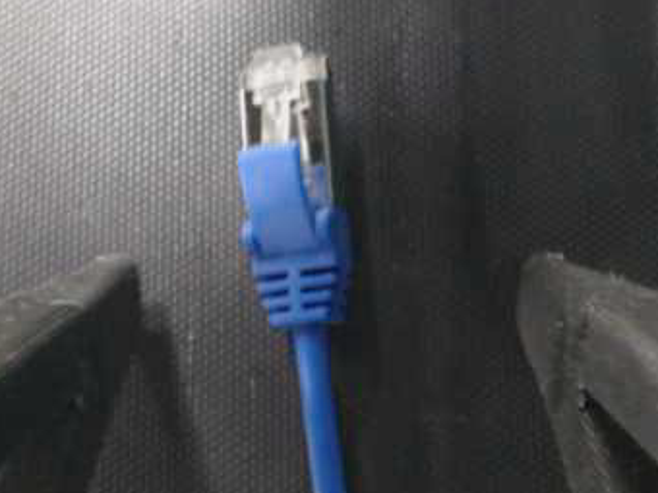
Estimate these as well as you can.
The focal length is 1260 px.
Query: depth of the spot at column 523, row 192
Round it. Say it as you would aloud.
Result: seventeen centimetres
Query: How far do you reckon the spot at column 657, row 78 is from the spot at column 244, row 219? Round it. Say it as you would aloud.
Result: six centimetres
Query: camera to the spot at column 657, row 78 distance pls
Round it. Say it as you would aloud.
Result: seventeen centimetres
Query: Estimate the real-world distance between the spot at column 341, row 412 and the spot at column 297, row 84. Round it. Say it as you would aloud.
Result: four centimetres
